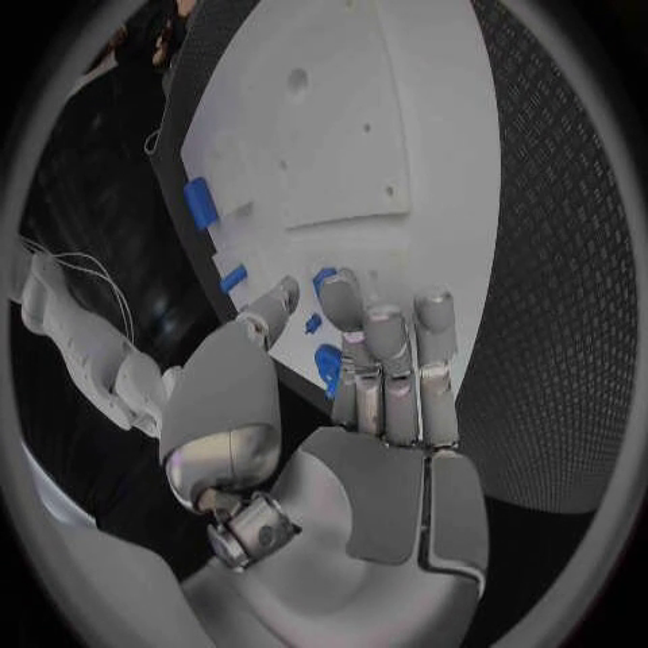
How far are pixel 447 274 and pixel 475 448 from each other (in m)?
0.195

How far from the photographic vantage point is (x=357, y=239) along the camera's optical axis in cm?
12.5

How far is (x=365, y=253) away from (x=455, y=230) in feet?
0.195

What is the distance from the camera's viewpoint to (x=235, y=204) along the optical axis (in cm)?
16.3

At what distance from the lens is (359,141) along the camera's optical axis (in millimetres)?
82

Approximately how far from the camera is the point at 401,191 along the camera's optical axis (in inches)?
3.35

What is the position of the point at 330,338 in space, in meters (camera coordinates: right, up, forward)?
(0.004, -0.013, 0.215)

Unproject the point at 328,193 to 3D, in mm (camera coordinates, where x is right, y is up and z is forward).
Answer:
(1, 70, 111)

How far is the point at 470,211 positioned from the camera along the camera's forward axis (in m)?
0.073

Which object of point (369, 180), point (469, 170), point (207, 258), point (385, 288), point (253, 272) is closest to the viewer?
point (469, 170)

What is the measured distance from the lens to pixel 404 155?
75 millimetres

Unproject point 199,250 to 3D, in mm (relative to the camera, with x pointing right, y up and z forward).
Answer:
(-330, 152, 391)

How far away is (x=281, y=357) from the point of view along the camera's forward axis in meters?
0.366

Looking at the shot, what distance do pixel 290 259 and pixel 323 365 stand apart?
0.365 ft

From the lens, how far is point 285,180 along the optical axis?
125 mm

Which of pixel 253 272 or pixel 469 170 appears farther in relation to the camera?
pixel 253 272

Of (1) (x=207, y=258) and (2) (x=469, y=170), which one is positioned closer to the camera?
(2) (x=469, y=170)

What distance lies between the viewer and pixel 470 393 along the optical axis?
0.440ft

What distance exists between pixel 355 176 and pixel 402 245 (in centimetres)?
4.4

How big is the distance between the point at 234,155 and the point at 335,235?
0.426 ft

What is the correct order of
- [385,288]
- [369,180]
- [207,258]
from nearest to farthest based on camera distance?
[369,180]
[385,288]
[207,258]

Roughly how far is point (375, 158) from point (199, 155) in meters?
0.256

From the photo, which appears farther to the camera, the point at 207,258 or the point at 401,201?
the point at 207,258
